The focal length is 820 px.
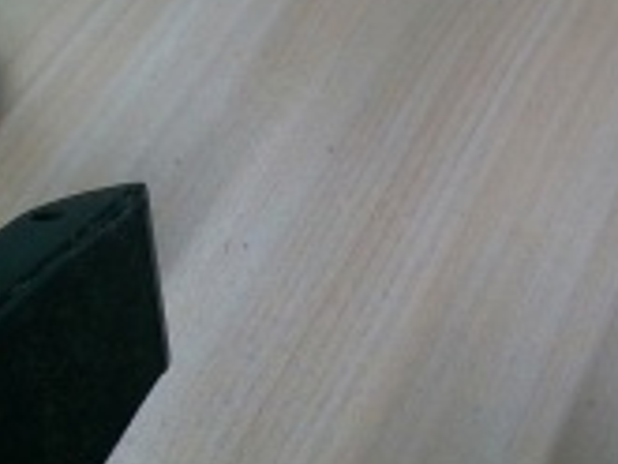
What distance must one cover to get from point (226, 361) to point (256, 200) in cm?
3.2

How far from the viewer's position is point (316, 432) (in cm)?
14.8

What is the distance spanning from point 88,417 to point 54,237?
0.055 ft

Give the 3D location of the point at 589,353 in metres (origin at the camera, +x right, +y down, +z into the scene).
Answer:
(0.052, 0.023, 0.146)

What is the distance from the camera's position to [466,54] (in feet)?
0.564

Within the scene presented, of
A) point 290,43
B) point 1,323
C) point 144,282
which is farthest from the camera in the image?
point 290,43

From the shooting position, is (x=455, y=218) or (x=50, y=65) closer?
(x=455, y=218)

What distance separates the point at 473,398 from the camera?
146 millimetres

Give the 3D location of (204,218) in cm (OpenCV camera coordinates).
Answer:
(-1.9, -0.3, 16.5)

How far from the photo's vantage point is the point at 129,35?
18.1 centimetres

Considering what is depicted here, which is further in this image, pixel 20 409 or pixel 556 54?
pixel 556 54

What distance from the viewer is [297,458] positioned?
146mm

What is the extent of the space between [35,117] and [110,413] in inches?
4.13

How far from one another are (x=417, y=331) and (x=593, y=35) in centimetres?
7.7

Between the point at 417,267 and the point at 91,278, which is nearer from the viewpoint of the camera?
the point at 91,278

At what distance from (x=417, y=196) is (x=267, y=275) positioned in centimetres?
3.2

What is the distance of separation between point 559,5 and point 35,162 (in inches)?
4.45

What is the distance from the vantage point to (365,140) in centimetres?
16.7

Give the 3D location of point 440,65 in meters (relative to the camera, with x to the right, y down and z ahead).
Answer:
(0.028, -0.036, 0.172)

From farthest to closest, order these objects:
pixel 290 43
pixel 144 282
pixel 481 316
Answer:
1. pixel 290 43
2. pixel 481 316
3. pixel 144 282

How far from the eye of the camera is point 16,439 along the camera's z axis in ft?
0.234

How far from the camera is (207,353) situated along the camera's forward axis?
0.155m

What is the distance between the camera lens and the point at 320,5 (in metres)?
0.180
